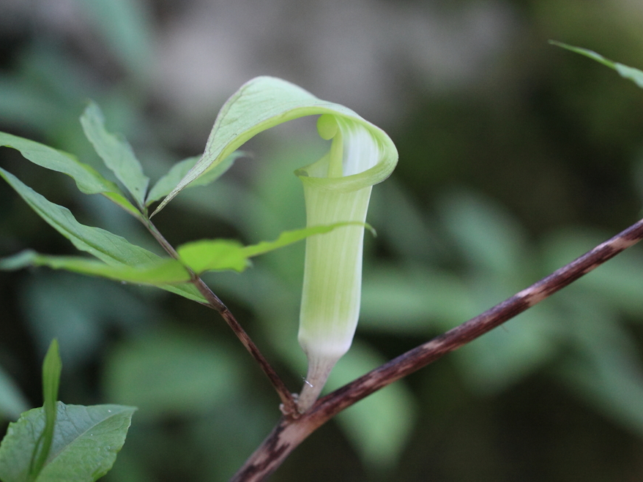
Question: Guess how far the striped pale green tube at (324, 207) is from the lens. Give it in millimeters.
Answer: 244 millimeters.

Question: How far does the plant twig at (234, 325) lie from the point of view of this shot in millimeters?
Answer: 208 millimeters.

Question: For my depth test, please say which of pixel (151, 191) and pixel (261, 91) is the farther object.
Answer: Pixel (151, 191).

